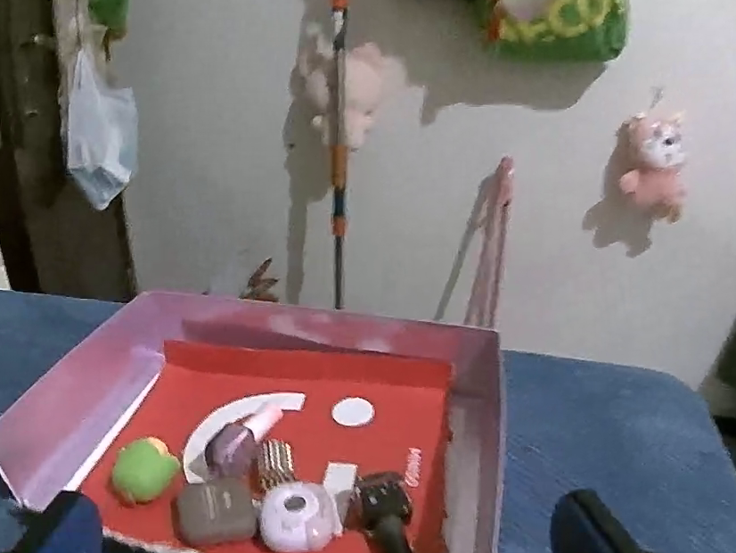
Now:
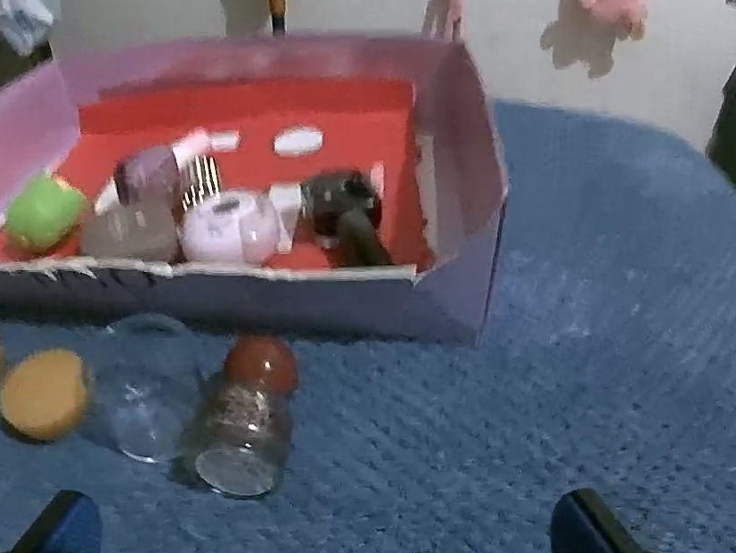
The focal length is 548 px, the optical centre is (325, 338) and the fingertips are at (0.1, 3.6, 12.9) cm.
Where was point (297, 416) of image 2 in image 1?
out of view
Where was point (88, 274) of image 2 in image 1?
out of view
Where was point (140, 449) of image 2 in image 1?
out of view
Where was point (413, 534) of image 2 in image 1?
out of view
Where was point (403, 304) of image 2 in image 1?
out of view
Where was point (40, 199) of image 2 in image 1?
[141, 467]
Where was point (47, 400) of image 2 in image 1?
out of view
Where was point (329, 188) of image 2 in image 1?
[374, 493]
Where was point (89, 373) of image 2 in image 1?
out of view
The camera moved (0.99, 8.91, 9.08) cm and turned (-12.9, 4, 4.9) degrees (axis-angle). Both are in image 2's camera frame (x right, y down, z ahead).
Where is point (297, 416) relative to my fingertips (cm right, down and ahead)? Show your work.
In image 1: out of view, so can't triangulate
Depth by eye ≈ 19.2 cm
Right of the camera = (x - centre x) · depth / focal length = (297 - 325) · 19.2 / 548 = -1.0 cm
Down from the camera = (y - centre y) · depth / focal length = (416 - 338) · 19.2 / 548 = 2.7 cm
Offset = (right, down, depth) - fingertips = (-1.0, 2.7, 19.2) - (0.1, 3.6, 12.9) = (-1.1, -0.9, 6.3) cm
If I closed now, would that point be between the fingertips? no
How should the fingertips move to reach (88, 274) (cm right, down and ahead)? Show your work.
In image 1: out of view, so can't triangulate
Depth by eye ≈ 19.9 cm
Right of the camera ≈ -9.2 cm
Down from the camera ≈ -2.5 cm
Offset = (right, down, depth) - fingertips = (-9.2, -2.5, 19.9) - (0.1, 3.6, 12.9) = (-9.3, -6.1, 7.0) cm
If I closed now, would that point be between the fingertips? no
